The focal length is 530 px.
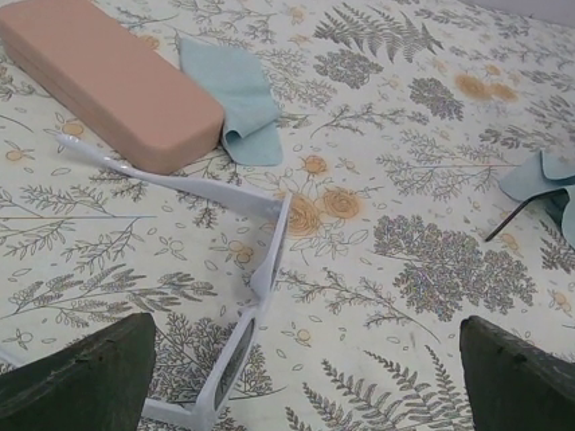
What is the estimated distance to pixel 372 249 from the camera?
0.365 m

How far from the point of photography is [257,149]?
0.394 metres

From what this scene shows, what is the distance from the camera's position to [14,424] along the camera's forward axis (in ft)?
0.258

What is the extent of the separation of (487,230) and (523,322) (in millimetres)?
83

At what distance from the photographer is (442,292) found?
1.169 ft

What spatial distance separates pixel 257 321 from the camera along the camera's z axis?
0.285 metres

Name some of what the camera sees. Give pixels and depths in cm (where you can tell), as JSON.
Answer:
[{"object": "pink case", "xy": [108, 81], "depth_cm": 35.5}, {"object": "light blue cloth", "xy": [231, 101]}]

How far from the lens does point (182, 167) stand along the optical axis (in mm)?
362

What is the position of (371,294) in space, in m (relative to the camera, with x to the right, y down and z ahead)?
(0.055, 0.052, 0.338)

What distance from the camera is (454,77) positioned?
0.545 metres

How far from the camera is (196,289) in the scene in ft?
1.010

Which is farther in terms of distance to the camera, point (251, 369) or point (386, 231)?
point (386, 231)

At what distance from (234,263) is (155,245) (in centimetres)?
4.9

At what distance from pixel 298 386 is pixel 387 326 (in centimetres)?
7.4

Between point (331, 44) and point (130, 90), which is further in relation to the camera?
point (331, 44)

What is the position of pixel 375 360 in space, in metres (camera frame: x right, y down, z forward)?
(0.053, 0.088, 0.308)

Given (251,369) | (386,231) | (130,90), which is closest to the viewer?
(251,369)

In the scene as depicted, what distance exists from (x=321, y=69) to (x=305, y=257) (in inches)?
8.46
